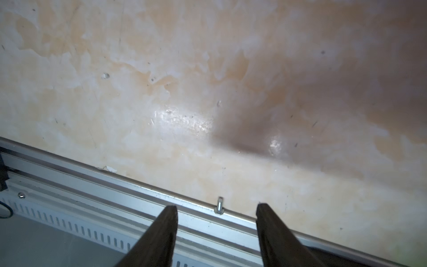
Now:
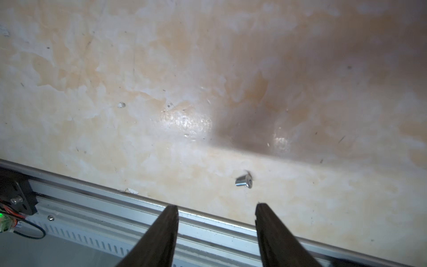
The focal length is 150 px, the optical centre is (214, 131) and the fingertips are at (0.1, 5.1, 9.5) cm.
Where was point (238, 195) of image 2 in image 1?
[217, 177]
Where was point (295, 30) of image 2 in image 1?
[275, 12]
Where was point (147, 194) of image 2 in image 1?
[126, 173]
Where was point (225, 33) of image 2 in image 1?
[211, 9]
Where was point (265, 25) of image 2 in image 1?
[248, 5]
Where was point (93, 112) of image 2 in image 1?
[75, 82]
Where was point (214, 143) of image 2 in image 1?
[195, 121]
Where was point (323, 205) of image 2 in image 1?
[296, 191]
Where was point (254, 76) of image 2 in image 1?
[236, 55]
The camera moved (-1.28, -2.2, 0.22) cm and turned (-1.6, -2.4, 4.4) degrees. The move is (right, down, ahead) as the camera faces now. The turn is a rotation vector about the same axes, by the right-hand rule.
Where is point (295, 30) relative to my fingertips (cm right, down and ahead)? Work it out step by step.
Match in image 1: (275, 12)
Lens distortion: small
Without the rotation = (275, 12) rotated by (1.6, 2.4, -4.4) degrees = (274, -2)
Shift in y = -2 − 30 = -32 px
Pixels from centre = -2 − 131 = -133 px
Depth = (focal length × move down − pixels from centre × move ahead) / shift = (150 × (-2.2) − (-133) × 0.22) / (-32) = (-330 − (-29.26)) / (-32) = -300.74 / (-32) = 9.4 cm
Right of the camera ≈ 5.1 cm
Down from the camera ≈ -5.9 cm
From the fingertips = (right, down, depth) − fingertips = (5.1, -5.9, 9.4) − (0.1, 5.1, 9.5) = (5.0, -11.0, -0.1) cm
Between the fingers? no
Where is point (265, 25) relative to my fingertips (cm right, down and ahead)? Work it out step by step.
Match in image 1: (248, 5)
Lens distortion: small
Without the rotation = (248, 5) rotated by (1.6, 2.4, -4.4) degrees = (245, -6)
Shift in y = -6 − 25 = -31 px
Pixels from centre = -6 − 131 = -137 px
Depth = (focal length × move down − pixels from centre × move ahead) / shift = (150 × (-2.2) − (-137) × 0.22) / (-31) = (-330 − (-30.14)) / (-31) = -299.86 / (-31) = 9.7 cm
Right of the camera ≈ 3.3 cm
Down from the camera ≈ -6.4 cm
From the fingertips = (right, down, depth) − fingertips = (3.3, -6.4, 9.7) − (0.1, 5.1, 9.5) = (3.2, -11.5, 0.2) cm
Between the fingers? no
